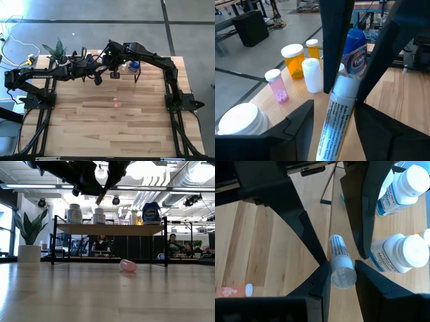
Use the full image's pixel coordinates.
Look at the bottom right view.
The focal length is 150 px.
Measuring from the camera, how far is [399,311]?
0.046 m

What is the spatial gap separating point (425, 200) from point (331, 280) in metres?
0.306

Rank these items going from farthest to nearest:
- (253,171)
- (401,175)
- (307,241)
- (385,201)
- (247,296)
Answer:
(247,296) → (385,201) → (401,175) → (307,241) → (253,171)

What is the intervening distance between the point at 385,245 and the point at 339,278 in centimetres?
12.8

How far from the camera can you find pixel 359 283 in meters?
0.086

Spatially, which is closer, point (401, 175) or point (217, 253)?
point (401, 175)

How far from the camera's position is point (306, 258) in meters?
0.371

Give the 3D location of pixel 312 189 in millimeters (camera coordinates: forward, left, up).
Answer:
(404, 27, 144)

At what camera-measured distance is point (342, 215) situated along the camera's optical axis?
9.67 inches

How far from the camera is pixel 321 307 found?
0.060m

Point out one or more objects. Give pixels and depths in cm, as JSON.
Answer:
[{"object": "shelf stand white bottles", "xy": [398, 252], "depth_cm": 17.5}]

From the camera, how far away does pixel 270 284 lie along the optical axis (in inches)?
13.59

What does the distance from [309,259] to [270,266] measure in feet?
0.307

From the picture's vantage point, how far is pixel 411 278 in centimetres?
25.2

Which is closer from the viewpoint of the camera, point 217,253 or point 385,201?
point 385,201

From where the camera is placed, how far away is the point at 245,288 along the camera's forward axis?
33.3 centimetres

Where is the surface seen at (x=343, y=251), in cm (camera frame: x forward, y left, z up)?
(11.4, -1.7, -0.8)

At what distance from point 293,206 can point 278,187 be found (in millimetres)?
14
